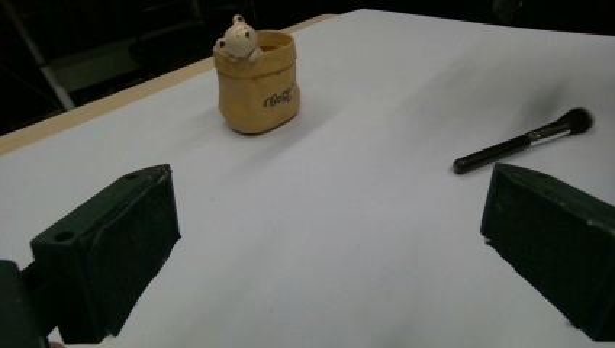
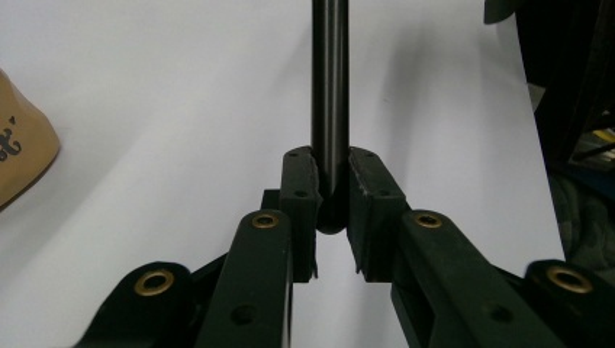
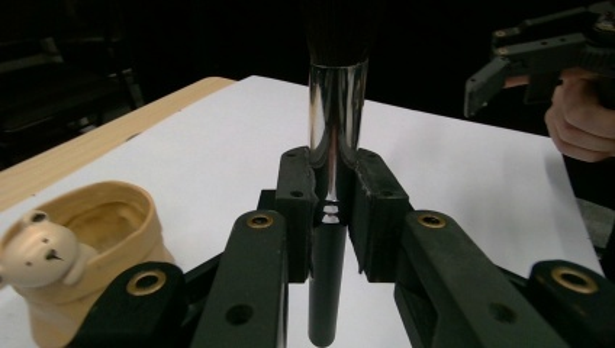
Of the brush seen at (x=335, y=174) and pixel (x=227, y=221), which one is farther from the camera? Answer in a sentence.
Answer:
I'd go with pixel (x=227, y=221).
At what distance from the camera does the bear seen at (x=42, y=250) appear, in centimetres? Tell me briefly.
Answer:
13.4 cm, roughly.
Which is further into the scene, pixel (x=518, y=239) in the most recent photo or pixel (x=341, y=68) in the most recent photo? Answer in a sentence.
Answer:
Pixel (x=518, y=239) in the most recent photo is more distant.
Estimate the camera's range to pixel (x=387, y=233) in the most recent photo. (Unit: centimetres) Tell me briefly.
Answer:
Maybe 8.0 cm.
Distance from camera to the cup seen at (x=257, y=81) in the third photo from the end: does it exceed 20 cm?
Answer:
Yes
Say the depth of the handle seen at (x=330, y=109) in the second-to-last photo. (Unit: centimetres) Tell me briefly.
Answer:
Looks like 10.2 cm.
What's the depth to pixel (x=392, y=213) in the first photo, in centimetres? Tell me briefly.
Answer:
About 22.0 cm.
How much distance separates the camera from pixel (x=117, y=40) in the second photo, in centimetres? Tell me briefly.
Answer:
Depth: 26.3 cm.
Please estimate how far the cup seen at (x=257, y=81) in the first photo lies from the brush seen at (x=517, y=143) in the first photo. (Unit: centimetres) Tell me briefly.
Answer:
Looks like 22.6 cm.
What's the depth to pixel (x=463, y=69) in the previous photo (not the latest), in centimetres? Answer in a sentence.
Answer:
Pixel (x=463, y=69) in the previous photo (not the latest) sits about 28.9 cm away.
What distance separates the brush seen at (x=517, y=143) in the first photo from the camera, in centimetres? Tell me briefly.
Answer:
25.9 cm or so.
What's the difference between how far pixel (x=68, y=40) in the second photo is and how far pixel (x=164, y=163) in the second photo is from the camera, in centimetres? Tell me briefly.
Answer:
About 6.3 cm.
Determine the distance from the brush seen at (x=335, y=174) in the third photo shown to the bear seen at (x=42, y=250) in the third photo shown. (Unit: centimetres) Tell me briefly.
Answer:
Close to 13.3 cm.
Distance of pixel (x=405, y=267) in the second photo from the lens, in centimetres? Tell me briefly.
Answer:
About 7.6 cm.
